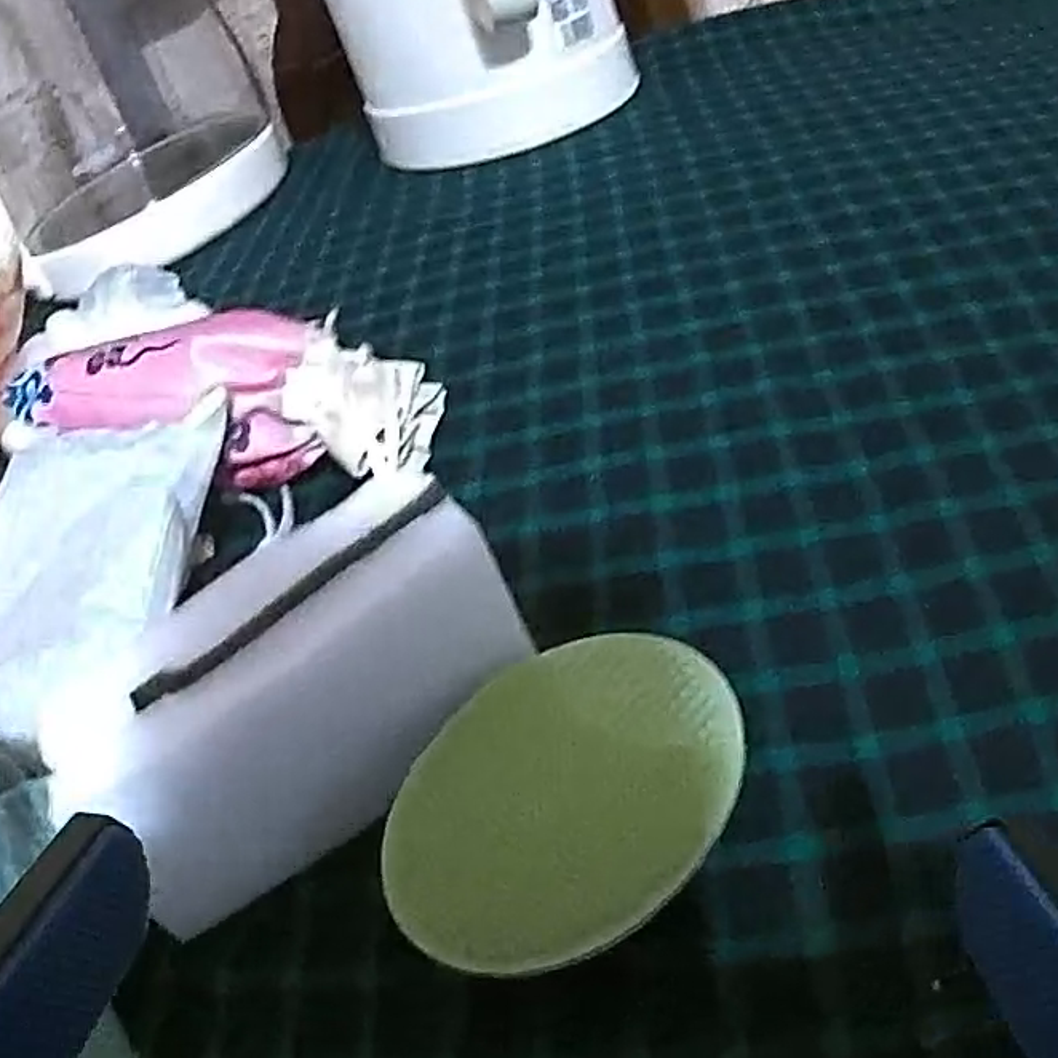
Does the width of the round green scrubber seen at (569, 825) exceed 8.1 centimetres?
nope
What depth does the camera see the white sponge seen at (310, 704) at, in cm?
I'd say 15.2 centimetres.
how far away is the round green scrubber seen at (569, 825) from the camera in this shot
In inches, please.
Maybe 5.5 inches.
